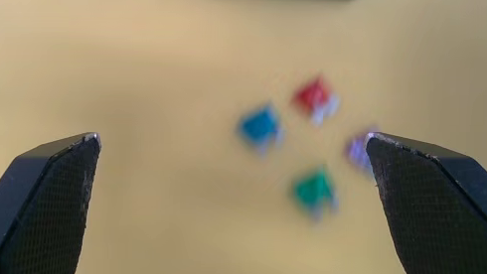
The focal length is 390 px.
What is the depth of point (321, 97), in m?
0.209
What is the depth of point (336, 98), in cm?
21.1
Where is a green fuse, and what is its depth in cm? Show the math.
Position in the image: (313, 191)
Edge pixels: (306, 175), (323, 206)
Size in pixels = sqrt((323 - 306)^2 + (206 - 175)^2) = 35 px
True size ≈ 1.6 cm
Depth = focal length * true size / size in pixels = 390 * 1.6 / 35 = 17.8 cm
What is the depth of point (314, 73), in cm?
21.8
